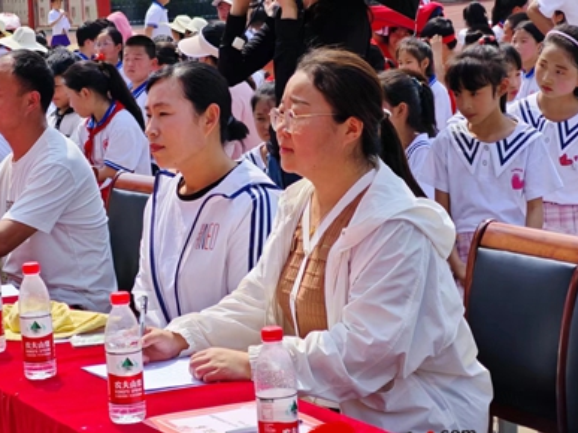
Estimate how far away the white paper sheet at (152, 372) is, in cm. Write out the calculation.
Opposite edges: (81, 368), (189, 360)
True span ≈ 22.7 cm
Span in pixels = √((189 − 81)² + (368 − 360)²) = 108 px
Focal length ≈ 1120 px
Depth = focal length × true span / span in pixels = 1120 × 22.7 / 108 = 235.4 cm
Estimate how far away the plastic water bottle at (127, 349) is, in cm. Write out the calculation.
Opposite edges: (119, 291), (128, 424)
True span ≈ 24.4 cm
Span in pixels = √((128 − 119)² + (424 − 291)²) = 133 px
Depth = focal length × true span / span in pixels = 1120 × 24.4 / 133 = 205.5 cm
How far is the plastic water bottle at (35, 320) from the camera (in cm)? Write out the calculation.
Opposite edges: (30, 261), (41, 379)
True span ≈ 25.2 cm
Span in pixels = √((41 − 30)² + (379 − 261)²) = 119 px
Depth = focal length × true span / span in pixels = 1120 × 25.2 / 119 = 237.2 cm
